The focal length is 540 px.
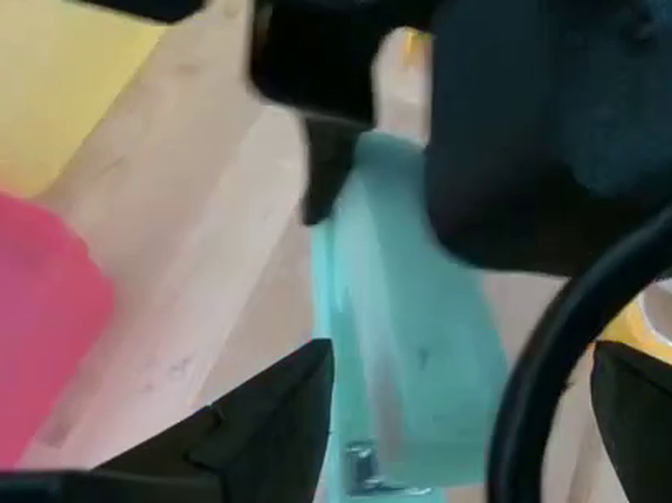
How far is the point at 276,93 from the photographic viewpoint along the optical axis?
113 millimetres

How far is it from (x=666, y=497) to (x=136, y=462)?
74 millimetres

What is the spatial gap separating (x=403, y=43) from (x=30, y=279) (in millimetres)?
257

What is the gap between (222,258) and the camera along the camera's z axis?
0.300 meters

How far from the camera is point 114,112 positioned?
337 millimetres

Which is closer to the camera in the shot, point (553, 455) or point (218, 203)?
point (553, 455)

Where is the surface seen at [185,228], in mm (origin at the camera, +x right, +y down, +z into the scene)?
(-81, -12, 307)

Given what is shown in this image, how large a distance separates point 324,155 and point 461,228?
3.30 inches

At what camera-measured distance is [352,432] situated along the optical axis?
0.452 ft

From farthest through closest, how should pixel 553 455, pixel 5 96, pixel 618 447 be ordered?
pixel 5 96, pixel 553 455, pixel 618 447

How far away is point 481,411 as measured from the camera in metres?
0.100

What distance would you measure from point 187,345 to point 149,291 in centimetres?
3.7

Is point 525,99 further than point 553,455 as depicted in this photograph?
No

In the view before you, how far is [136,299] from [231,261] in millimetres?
52

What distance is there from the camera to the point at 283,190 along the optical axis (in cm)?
31.3

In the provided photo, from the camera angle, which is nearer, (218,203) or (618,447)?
(618,447)

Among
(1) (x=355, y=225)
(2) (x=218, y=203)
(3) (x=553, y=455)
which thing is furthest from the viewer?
(2) (x=218, y=203)

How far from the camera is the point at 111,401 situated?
274 millimetres

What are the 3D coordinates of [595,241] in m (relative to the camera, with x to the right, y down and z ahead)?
(0.031, -0.001, 0.061)

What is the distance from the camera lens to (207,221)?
0.308 metres

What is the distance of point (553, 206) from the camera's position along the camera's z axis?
6.0 cm

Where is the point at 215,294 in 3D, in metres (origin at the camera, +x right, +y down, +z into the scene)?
(-0.062, 0.023, 0.292)

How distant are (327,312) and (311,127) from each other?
0.056m
